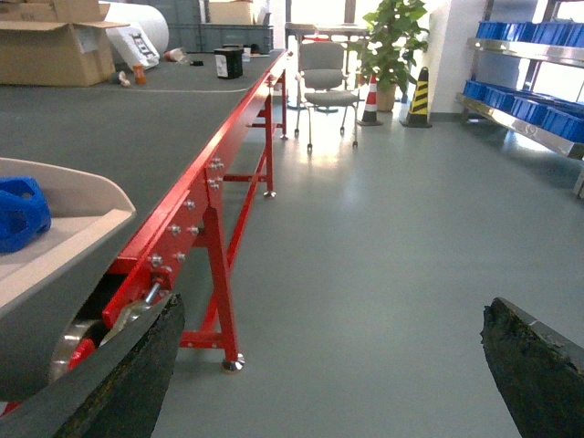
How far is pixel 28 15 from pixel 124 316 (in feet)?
5.691

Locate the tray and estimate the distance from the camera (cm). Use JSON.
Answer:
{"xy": [65, 246], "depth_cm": 27.3}

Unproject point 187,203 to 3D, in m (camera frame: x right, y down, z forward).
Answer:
(-0.197, -0.039, 0.657)

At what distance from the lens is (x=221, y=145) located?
0.943 metres

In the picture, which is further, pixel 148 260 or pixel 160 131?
pixel 160 131

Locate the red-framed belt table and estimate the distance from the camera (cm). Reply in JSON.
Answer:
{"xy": [218, 154], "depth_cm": 91.1}

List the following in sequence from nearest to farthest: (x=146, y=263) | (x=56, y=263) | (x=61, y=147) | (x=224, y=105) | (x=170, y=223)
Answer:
(x=56, y=263)
(x=146, y=263)
(x=170, y=223)
(x=61, y=147)
(x=224, y=105)

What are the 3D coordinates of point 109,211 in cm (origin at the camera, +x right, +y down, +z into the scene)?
(-16.6, -1.3, 32.3)

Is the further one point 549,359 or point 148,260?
point 148,260

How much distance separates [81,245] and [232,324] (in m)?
0.982

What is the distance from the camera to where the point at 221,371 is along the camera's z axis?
4.282ft

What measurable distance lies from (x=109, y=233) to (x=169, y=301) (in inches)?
9.48

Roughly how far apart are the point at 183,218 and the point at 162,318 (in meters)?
0.573

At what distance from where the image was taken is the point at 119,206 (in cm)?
32.6

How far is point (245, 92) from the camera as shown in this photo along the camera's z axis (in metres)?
1.559

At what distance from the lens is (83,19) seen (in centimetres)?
155.9

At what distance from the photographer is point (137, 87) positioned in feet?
5.341

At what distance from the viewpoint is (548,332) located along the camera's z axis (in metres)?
0.083

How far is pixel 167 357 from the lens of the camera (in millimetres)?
89

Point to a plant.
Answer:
(392,37)
